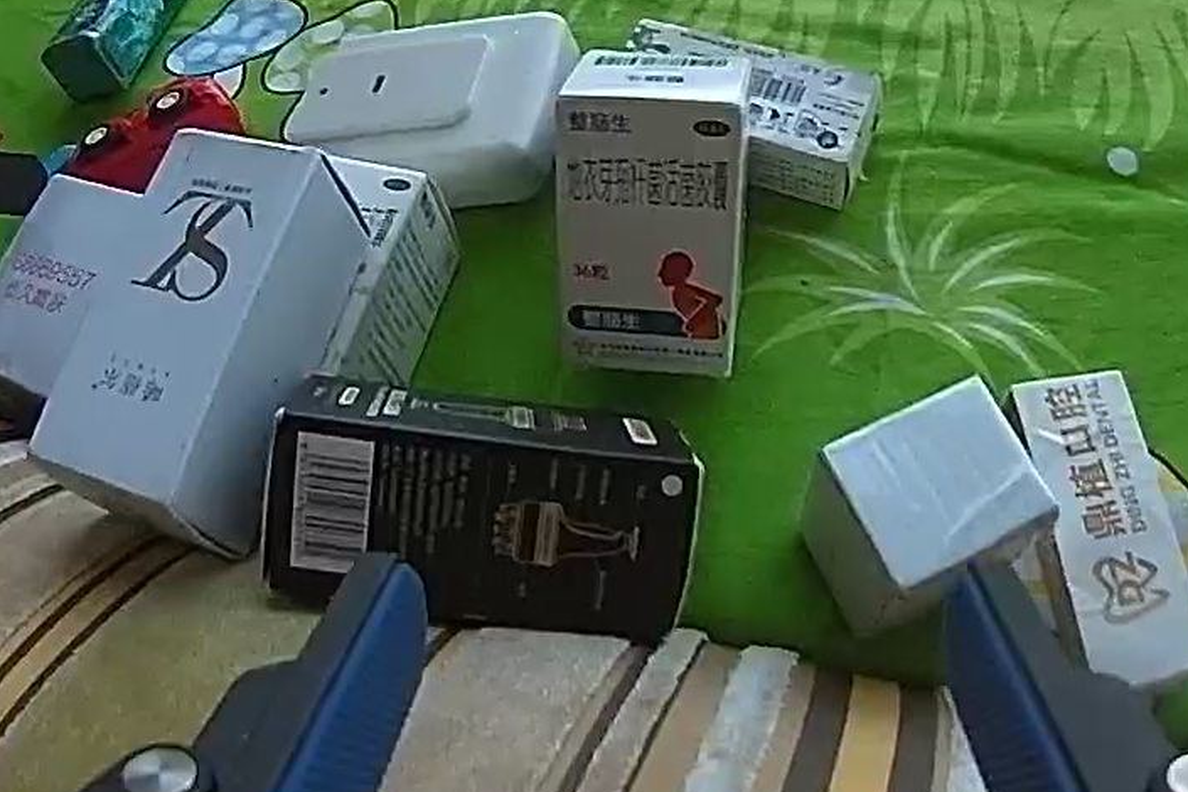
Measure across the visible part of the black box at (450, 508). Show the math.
Real size ≈ 8.5 cm
Opposite edges: (265, 485), (693, 540)
Size in the image = √((693 - 265)² + (540 - 485)²) = 432 px
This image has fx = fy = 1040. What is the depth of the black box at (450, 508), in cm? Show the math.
Depth = focal length × real size / size in the image = 1040 × 8.5 / 432 = 20.5 cm
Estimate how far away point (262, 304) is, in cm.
19.9
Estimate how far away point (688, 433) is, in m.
0.259
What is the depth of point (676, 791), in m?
0.162
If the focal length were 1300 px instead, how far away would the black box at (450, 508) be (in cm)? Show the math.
Depth = focal length × real size / size in the image = 1300 × 8.5 / 432 = 25.6 cm
